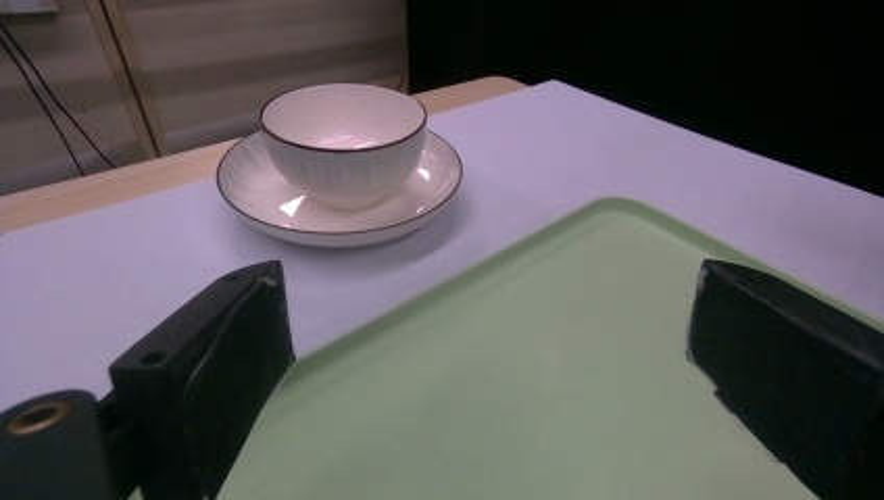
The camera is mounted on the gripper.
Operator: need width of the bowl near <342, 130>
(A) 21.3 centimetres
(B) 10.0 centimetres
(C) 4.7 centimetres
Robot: B
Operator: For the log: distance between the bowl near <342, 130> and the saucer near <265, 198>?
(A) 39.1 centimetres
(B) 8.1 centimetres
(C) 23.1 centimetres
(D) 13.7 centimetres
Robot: B
